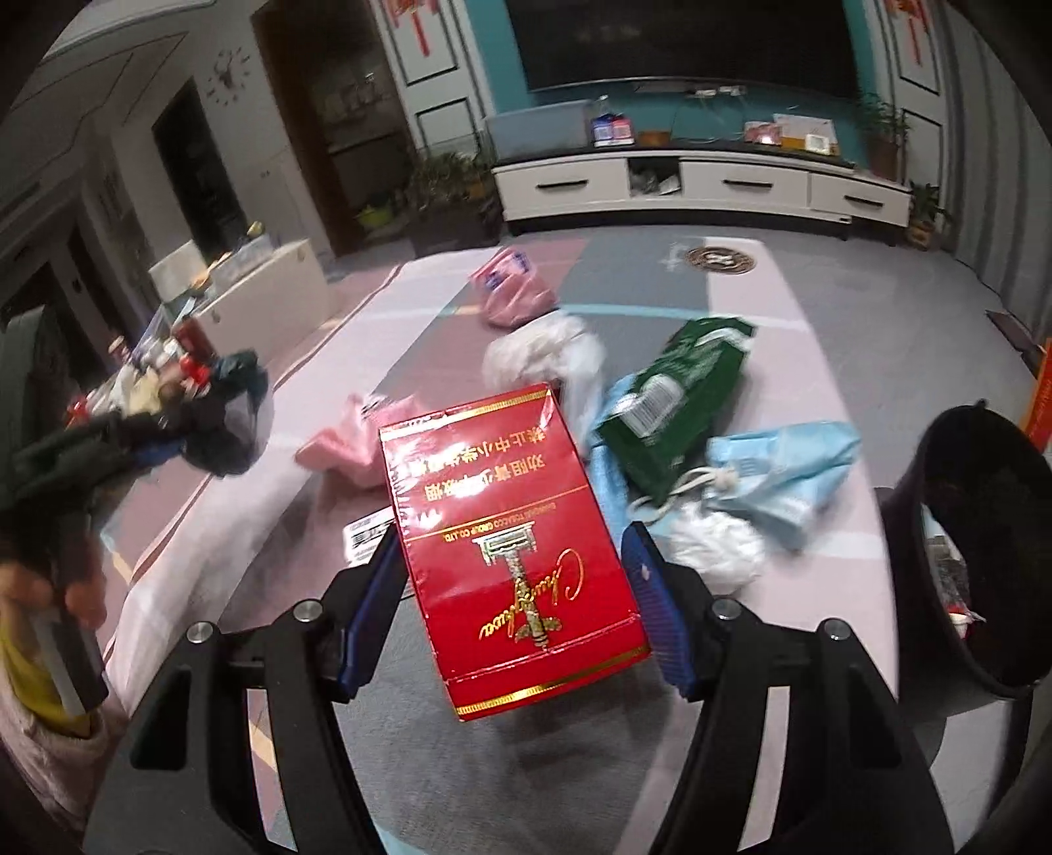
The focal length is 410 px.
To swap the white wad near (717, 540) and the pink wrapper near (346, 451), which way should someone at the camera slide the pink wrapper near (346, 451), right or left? right
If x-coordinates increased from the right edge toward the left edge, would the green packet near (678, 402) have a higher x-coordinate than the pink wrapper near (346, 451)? no
